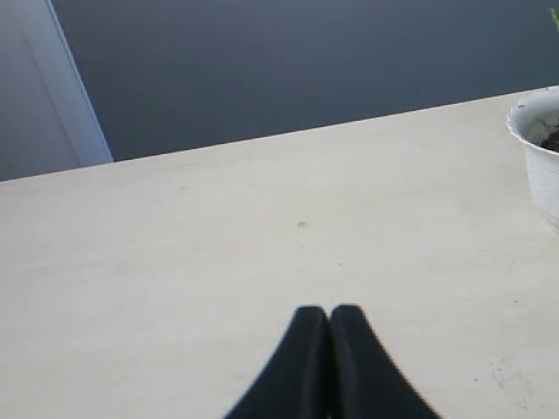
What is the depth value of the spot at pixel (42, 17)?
99.9 cm.
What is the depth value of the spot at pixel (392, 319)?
41.7 cm.
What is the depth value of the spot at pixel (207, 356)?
42.6 cm.
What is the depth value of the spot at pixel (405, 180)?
58.0 cm.
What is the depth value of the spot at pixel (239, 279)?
49.5 cm.
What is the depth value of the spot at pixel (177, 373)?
41.8 cm.
